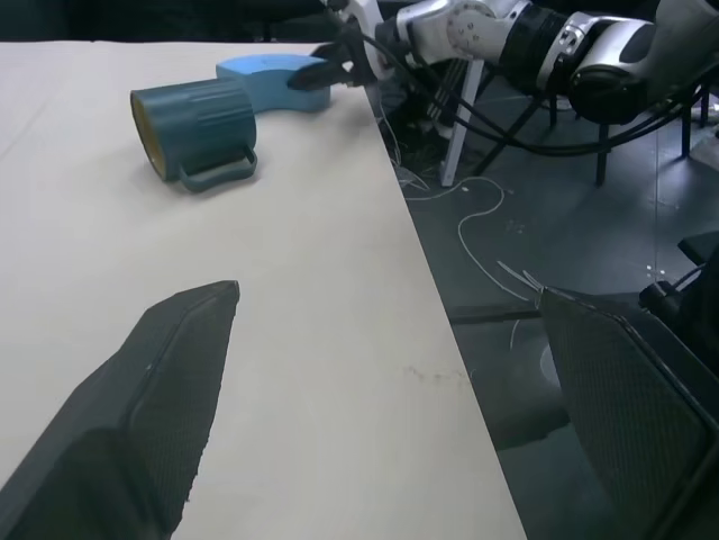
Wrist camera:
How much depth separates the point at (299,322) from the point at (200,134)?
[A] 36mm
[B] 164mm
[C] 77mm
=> [C]
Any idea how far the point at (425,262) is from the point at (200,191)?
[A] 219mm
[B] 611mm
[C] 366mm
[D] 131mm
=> [A]
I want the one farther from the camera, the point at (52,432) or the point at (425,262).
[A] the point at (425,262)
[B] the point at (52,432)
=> [A]
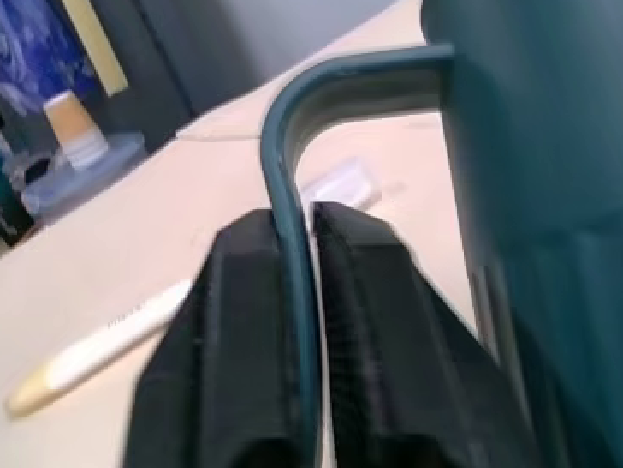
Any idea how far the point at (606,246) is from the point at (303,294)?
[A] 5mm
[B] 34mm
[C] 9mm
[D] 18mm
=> [B]
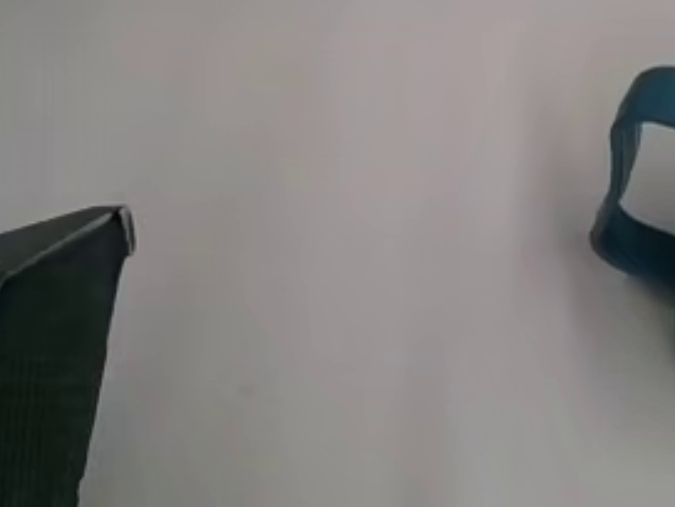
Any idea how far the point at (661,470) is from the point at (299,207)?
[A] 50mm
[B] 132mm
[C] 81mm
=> [B]
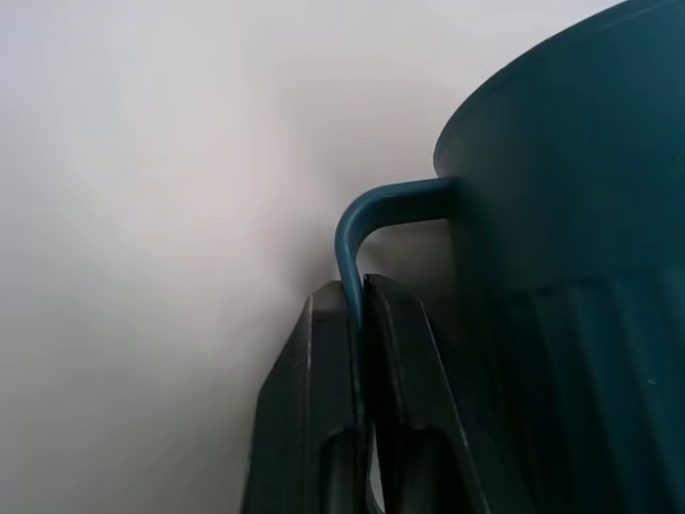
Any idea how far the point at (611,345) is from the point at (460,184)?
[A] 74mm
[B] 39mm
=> [B]
